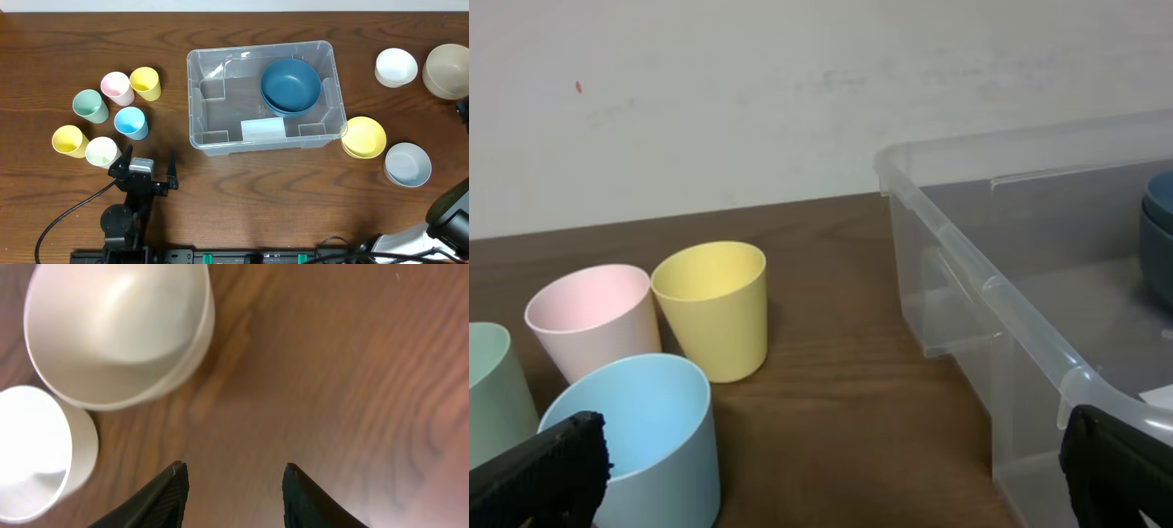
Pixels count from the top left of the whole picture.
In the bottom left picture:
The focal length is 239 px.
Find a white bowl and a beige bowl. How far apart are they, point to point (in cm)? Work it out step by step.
White bowl: at (37, 455), depth ≈ 26.2 cm
Beige bowl: at (117, 330), depth ≈ 25.4 cm
Difference in the image plane ≈ 16.6 cm
Depth difference = 26.2 − 25.4 = 0.8 cm
Total distance = √(difference in the image plane² + depth difference²) = √(16.6² + 0.8²) = 16.6 cm
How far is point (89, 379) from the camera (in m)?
0.218
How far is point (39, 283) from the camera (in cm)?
20.4
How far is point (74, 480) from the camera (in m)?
0.215
